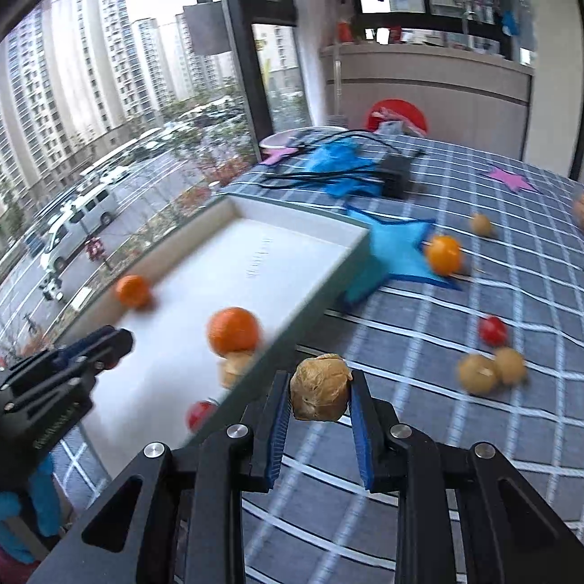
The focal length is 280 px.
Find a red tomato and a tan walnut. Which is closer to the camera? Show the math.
Red tomato: pixel (493, 330), depth ≈ 17.4 cm
Tan walnut: pixel (320, 392), depth ≈ 10.7 cm
Comparison: 10.7 < 17.4
Answer: tan walnut
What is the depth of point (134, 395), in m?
0.18
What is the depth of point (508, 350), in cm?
15.5
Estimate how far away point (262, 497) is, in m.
0.14
